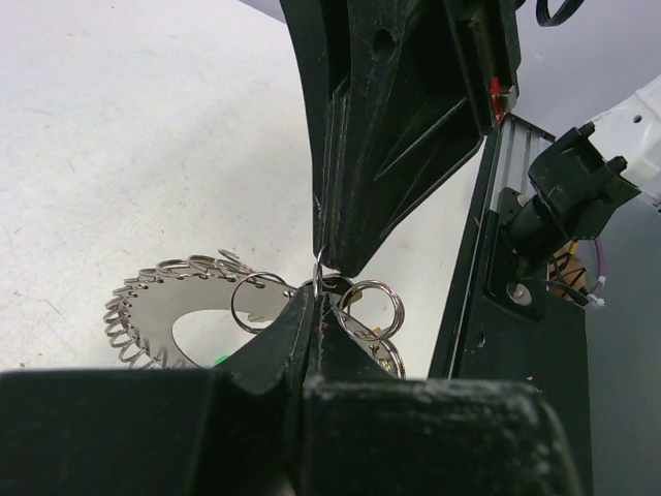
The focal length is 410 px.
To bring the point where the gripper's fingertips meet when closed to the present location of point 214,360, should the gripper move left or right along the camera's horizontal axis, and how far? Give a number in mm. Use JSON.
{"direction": "left", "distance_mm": 82}

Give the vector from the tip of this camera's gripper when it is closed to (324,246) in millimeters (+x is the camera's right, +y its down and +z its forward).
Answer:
(4, -19, 6)

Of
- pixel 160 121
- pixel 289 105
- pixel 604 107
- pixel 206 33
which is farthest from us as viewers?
pixel 604 107

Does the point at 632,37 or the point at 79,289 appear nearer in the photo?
the point at 79,289

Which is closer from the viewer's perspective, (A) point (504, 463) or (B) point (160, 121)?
(A) point (504, 463)

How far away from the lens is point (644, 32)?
0.543 metres

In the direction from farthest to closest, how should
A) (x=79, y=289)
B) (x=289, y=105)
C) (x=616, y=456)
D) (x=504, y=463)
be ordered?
(x=289, y=105) > (x=616, y=456) > (x=79, y=289) > (x=504, y=463)

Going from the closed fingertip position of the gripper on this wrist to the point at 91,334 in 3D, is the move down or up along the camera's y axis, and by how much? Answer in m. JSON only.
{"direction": "down", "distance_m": 0.043}

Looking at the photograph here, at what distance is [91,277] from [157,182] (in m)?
0.117

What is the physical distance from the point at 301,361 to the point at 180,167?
375 millimetres

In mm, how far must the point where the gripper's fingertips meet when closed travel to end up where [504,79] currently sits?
110

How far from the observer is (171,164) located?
41.2 centimetres

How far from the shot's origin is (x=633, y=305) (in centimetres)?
49.4

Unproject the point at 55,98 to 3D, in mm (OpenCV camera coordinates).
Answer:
(-285, -160, 418)

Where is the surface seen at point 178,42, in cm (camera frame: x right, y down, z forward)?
(-20.2, -28.2, 54.1)

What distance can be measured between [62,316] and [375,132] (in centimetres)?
27.9

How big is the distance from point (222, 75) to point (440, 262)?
0.363 meters

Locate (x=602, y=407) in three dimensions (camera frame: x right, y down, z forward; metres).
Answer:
(0.266, 0.151, 0.390)

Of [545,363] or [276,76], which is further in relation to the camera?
[276,76]

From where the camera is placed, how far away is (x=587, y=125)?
14.86 inches

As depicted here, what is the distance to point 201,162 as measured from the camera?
1.393 ft

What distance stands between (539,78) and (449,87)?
601 mm

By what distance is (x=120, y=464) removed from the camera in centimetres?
2.9

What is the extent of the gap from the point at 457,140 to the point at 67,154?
37.6 cm

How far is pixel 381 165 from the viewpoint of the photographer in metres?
0.144

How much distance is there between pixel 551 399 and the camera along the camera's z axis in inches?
14.82

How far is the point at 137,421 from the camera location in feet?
0.102
